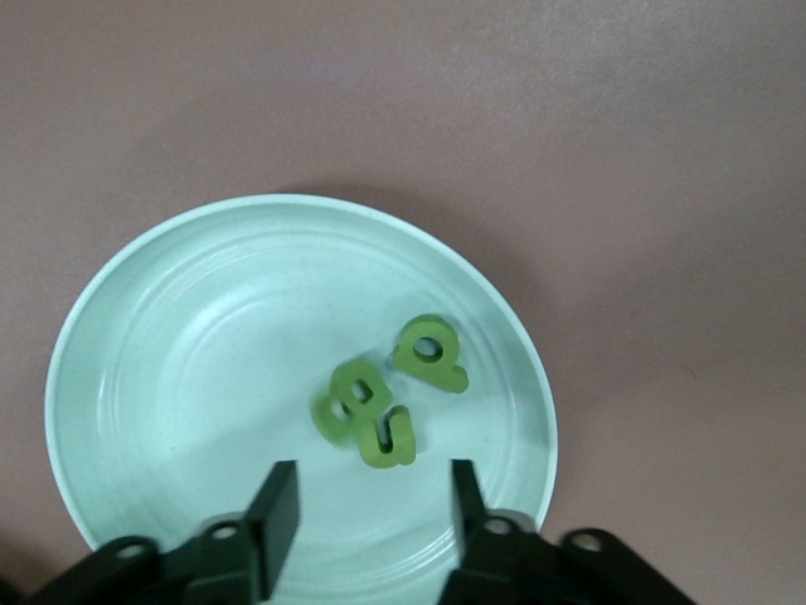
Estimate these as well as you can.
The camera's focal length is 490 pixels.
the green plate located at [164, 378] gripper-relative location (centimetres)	9.2 to the left; 2.3 up; 4.8 forward
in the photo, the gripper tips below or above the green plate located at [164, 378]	below
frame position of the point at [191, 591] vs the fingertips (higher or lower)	lower
